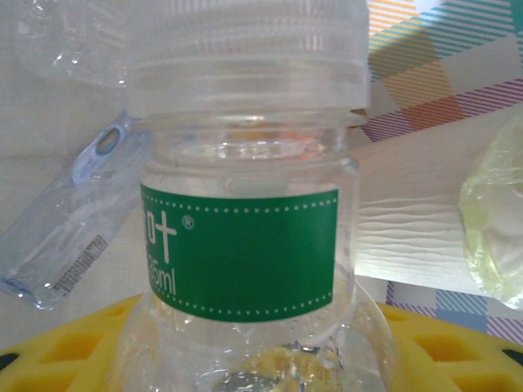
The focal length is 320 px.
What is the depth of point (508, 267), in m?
0.330
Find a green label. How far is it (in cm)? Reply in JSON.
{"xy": [240, 260], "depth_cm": 6.4}
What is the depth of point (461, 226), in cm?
35.4
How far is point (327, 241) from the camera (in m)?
0.071
